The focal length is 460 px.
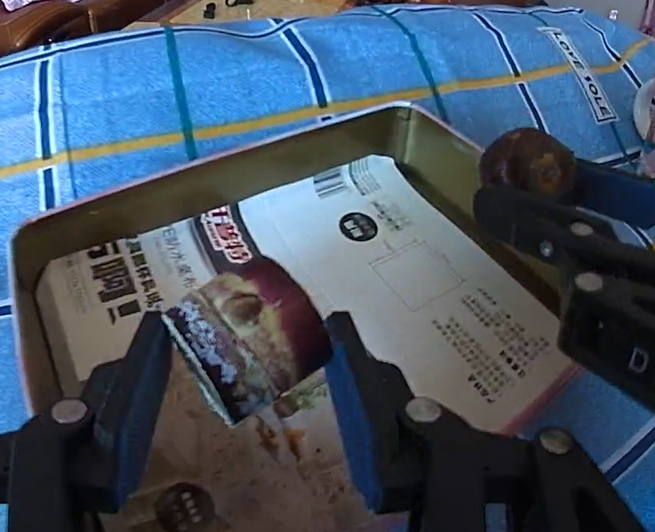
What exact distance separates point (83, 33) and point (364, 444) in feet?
6.698

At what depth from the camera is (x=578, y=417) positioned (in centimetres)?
16.2

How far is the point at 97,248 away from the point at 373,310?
0.120m

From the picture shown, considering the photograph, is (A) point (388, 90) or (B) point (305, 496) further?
(A) point (388, 90)

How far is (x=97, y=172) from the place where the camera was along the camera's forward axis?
0.677 feet

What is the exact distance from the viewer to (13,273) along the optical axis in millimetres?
128

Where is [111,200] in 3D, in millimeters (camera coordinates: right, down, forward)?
(-85, -25, 165)

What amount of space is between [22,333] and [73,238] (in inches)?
2.41

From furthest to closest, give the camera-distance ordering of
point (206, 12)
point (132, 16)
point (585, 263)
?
point (132, 16)
point (206, 12)
point (585, 263)

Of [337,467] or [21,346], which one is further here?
[337,467]

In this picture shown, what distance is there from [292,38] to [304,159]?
10.0 cm

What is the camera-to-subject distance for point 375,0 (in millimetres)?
1468

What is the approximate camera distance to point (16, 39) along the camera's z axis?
1242mm

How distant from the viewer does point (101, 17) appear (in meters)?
1.602

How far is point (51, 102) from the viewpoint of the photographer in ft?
0.672

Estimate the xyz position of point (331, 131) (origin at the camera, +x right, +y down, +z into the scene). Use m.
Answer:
(0.003, -0.062, 0.208)

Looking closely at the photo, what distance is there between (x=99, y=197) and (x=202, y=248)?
0.053 m

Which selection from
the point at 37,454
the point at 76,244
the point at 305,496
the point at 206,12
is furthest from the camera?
the point at 206,12

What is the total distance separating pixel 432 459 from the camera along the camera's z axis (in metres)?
0.070

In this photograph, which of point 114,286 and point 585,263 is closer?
point 585,263

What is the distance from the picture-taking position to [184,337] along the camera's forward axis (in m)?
0.094

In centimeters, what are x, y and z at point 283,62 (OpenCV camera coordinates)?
(-2.3, -11.6, 24.2)

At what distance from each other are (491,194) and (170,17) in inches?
58.54
